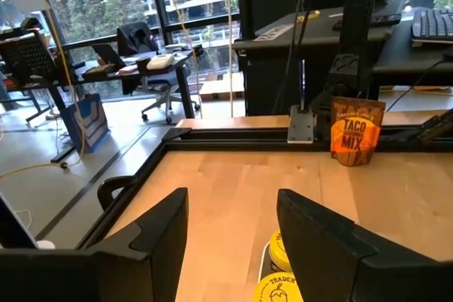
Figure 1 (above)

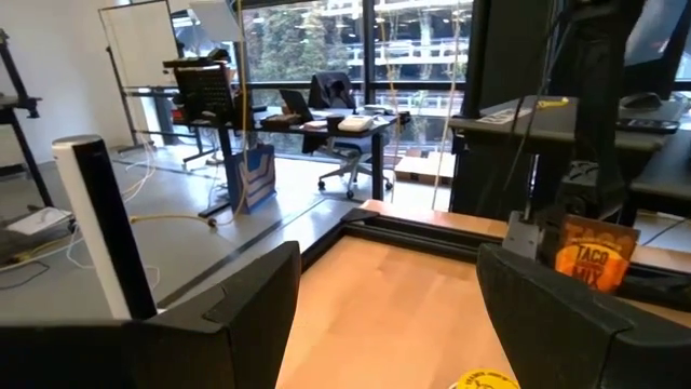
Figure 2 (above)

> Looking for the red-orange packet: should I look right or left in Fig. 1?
right
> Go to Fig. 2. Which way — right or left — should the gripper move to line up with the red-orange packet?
right
